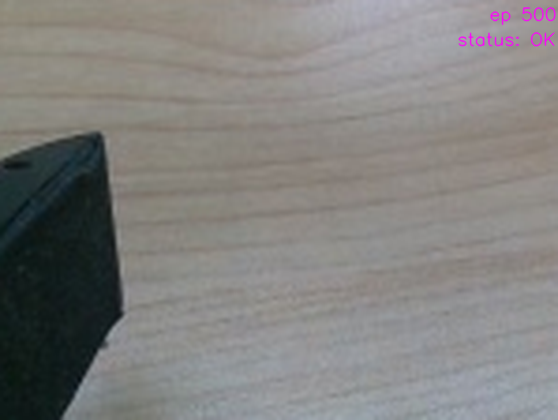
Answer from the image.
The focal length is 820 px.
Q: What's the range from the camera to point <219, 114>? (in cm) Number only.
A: 14.5
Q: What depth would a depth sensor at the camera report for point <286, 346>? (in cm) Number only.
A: 12.1
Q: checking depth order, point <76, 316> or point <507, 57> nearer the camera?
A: point <76, 316>
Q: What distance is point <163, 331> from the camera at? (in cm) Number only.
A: 12.2
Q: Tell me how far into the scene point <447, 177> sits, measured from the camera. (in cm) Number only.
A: 13.8
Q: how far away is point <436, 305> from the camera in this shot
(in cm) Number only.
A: 12.5
